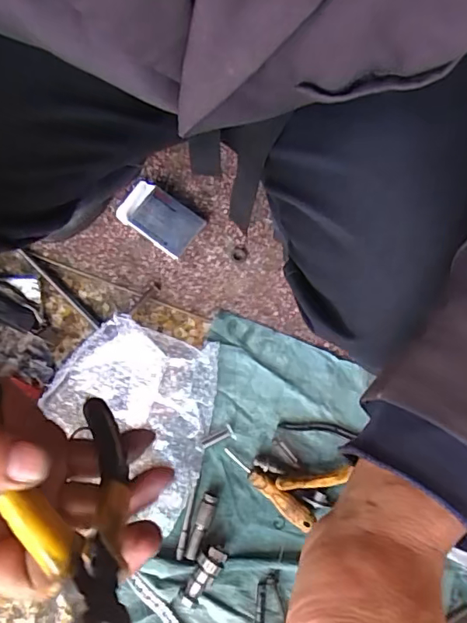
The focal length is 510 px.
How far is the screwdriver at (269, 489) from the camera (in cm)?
63.6
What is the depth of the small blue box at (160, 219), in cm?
70.5
